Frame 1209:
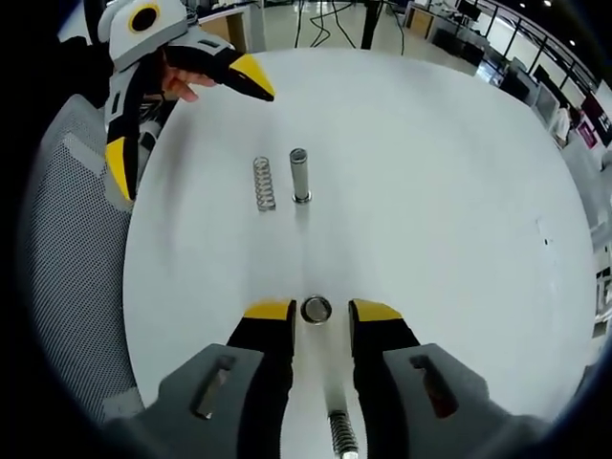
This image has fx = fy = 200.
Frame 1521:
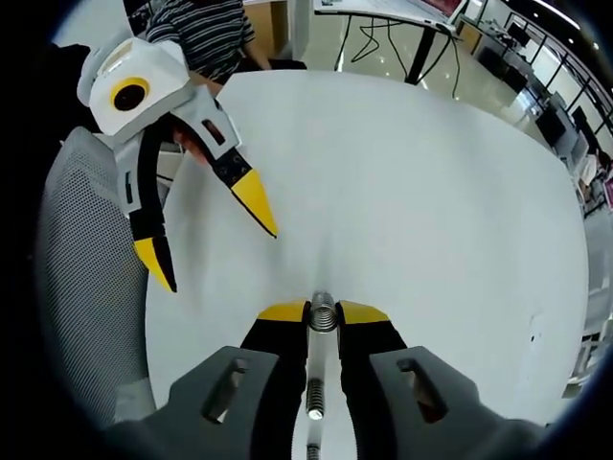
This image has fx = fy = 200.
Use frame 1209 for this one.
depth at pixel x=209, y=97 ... 10.4 inches.
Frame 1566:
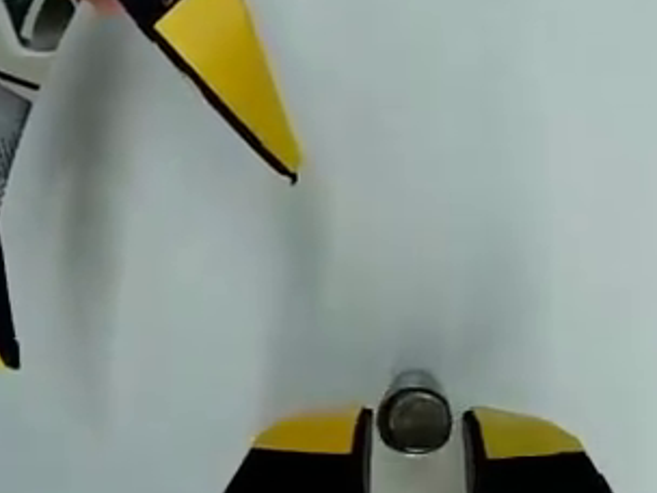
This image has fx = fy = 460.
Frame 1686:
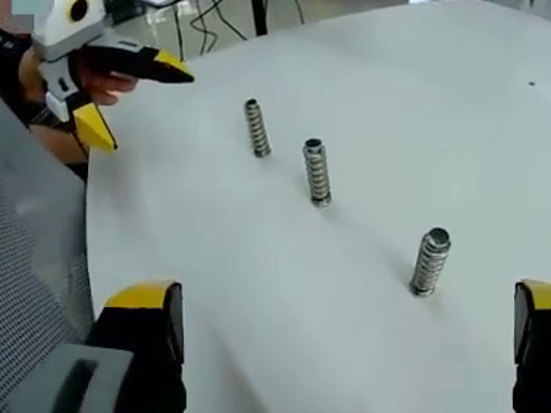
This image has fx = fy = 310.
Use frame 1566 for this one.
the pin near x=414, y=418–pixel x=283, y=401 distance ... 1.7 inches.
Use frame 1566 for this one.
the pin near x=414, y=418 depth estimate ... 4.5 inches.
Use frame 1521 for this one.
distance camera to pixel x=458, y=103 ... 11.7 inches.
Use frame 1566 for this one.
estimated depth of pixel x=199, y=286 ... 6.0 inches.
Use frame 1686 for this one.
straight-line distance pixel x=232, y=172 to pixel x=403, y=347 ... 8.7 inches.
